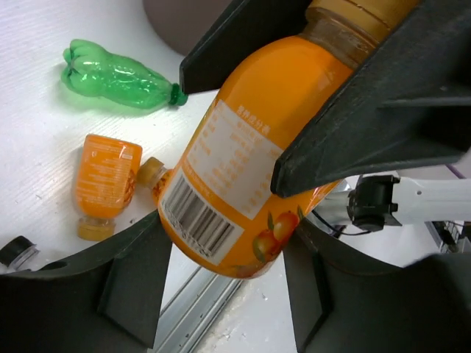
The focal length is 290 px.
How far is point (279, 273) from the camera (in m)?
0.11
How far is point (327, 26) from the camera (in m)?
0.10
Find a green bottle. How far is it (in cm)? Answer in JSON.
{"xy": [96, 73], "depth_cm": 32.1}
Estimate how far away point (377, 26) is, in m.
0.09
